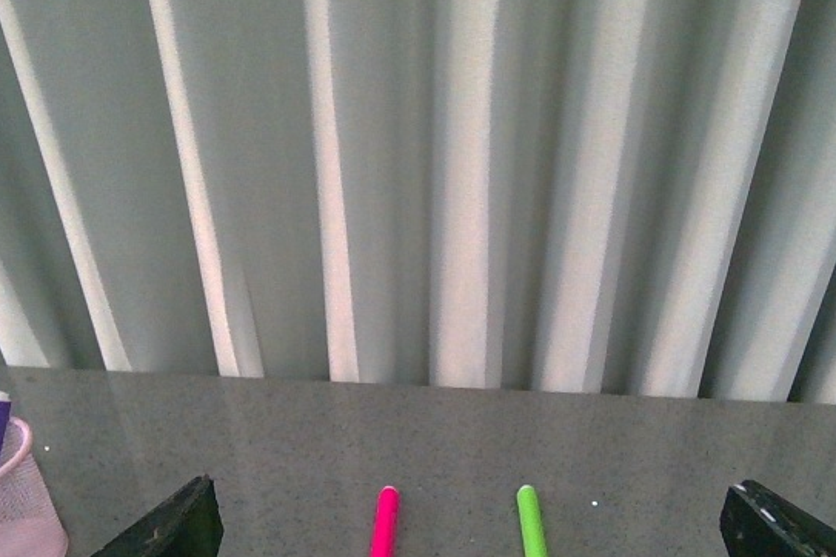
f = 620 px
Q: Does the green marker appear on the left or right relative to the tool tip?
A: right
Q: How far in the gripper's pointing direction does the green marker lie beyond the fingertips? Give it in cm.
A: around 23.5 centimetres
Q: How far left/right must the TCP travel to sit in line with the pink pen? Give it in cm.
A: 2.8 centimetres to the left
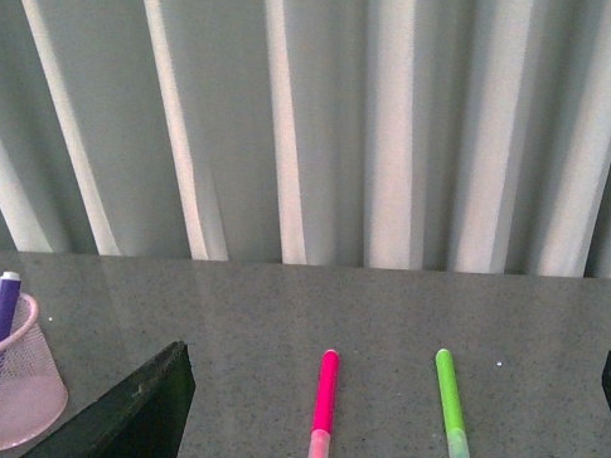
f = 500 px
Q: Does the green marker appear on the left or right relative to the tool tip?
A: right
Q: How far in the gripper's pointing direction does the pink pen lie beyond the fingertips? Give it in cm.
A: around 24.2 centimetres
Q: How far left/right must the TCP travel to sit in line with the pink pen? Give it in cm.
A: 2.8 centimetres to the left
